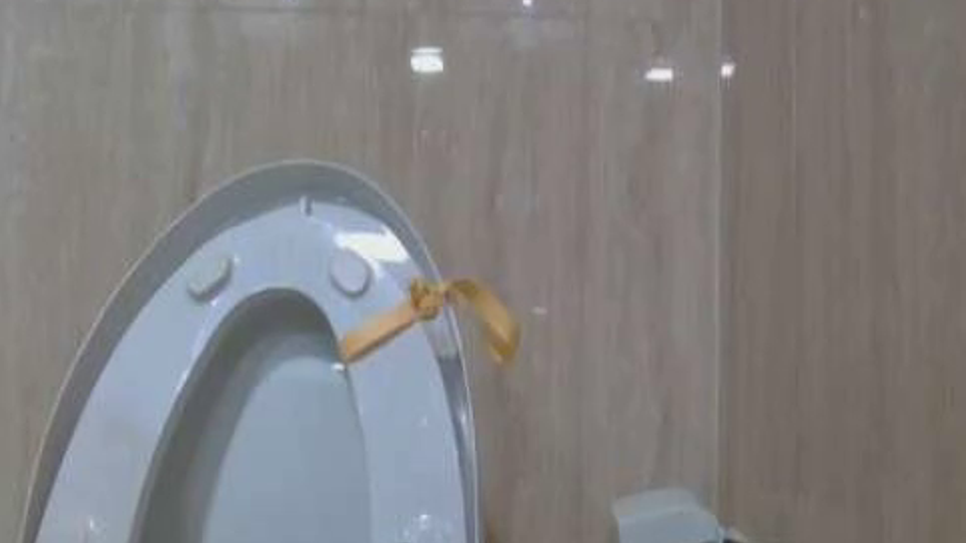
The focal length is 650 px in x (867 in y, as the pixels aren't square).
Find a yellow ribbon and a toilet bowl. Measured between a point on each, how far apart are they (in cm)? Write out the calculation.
Yellow ribbon: at (429, 299), depth ≈ 57.0 cm
Toilet bowl: at (221, 463), depth ≈ 60.1 cm
Gap across the image ≈ 22.9 cm
Depth gap = 60.1 - 57.0 = 3.1 cm
Distance = √(gap across the image² + depth gap²) = √(22.9² + 3.1²) = 23.1 cm
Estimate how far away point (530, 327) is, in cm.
84.3
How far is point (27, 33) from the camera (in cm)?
85.2
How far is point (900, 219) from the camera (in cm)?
41.4
